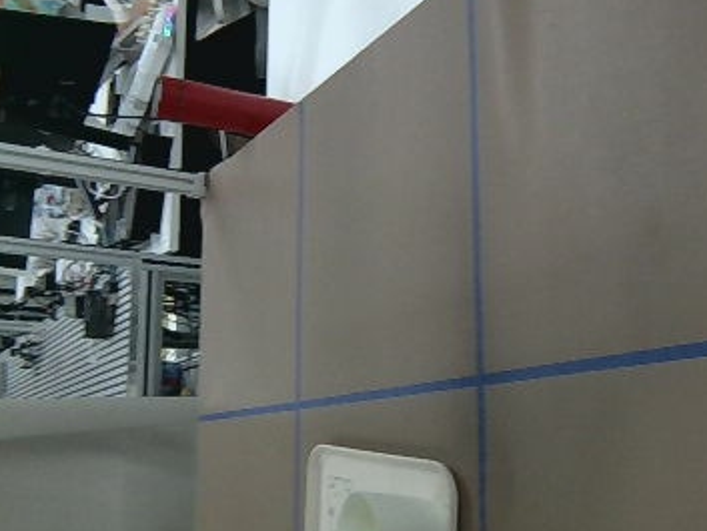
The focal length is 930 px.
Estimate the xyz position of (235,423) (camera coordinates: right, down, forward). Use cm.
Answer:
(-16.9, 22.9, 135.4)

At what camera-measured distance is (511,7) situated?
0.82 metres

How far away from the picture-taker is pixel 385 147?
1015 mm

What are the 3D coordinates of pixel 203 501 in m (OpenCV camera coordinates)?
(-0.230, 0.365, 1.450)

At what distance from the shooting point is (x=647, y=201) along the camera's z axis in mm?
641

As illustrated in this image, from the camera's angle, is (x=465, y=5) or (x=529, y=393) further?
(x=465, y=5)

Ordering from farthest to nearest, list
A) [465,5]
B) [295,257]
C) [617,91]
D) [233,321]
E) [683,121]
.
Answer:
1. [233,321]
2. [295,257]
3. [465,5]
4. [617,91]
5. [683,121]

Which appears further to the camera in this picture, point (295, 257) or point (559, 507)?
point (295, 257)

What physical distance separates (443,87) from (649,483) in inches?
18.07

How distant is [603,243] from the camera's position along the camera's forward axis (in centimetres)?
67.8

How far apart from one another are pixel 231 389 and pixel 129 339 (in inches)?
32.10

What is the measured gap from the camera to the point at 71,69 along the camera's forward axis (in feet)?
7.51

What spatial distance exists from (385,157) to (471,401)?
1.040ft

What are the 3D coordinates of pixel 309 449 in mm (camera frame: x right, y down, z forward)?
(-53, 222, 1119)

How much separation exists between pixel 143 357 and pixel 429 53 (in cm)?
136.4

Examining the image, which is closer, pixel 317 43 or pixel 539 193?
pixel 539 193

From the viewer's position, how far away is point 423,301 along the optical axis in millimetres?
912

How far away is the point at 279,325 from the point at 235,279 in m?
0.20

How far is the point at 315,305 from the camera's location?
114.6 centimetres

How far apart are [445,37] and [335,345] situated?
375mm

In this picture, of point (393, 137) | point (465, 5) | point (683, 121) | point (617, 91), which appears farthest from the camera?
point (393, 137)

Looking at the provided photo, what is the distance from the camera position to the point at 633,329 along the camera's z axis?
64.0 cm

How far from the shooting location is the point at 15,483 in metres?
1.92
